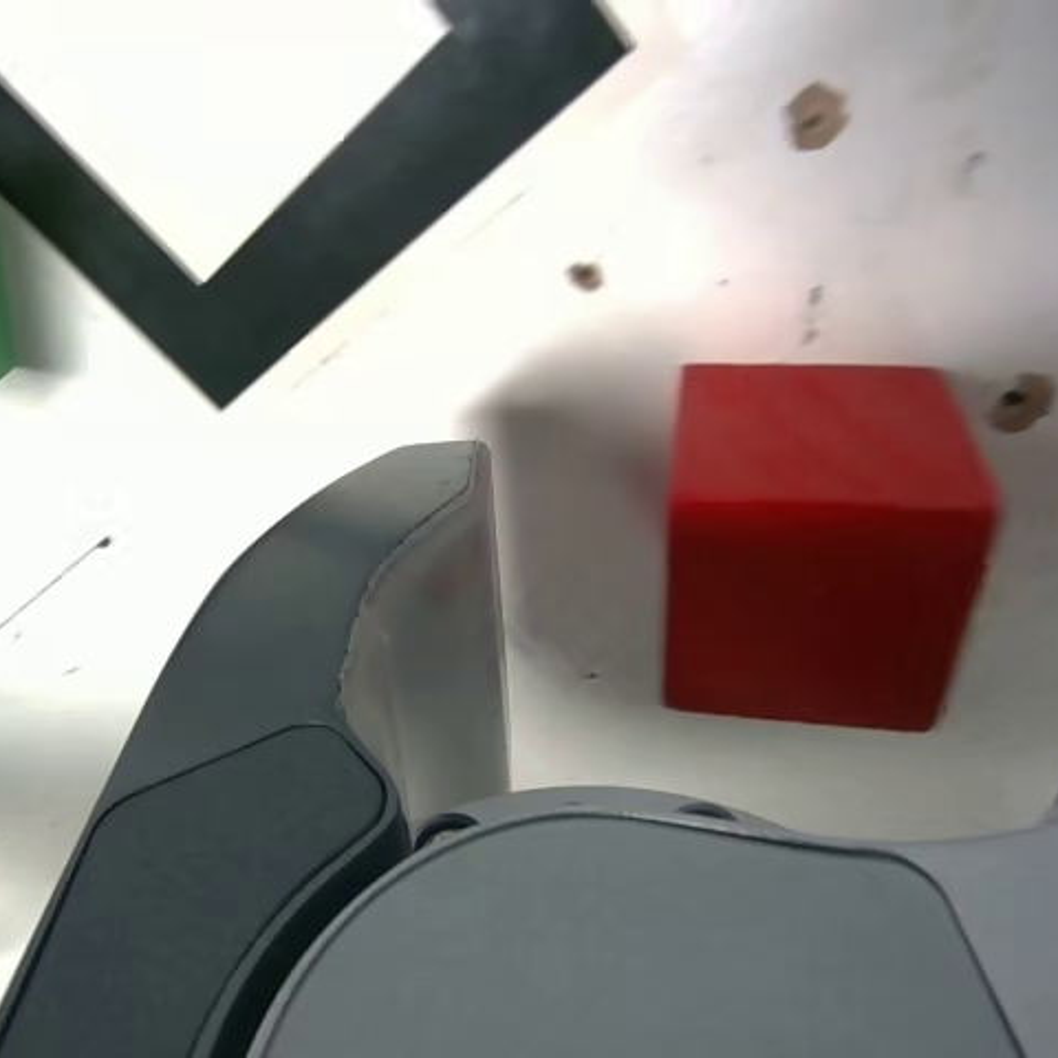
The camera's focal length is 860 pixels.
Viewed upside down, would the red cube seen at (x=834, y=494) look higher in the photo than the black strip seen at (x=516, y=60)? Yes
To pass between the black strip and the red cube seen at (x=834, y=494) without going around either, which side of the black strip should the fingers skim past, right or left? Right
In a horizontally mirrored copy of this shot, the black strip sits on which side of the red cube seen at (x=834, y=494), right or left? Right
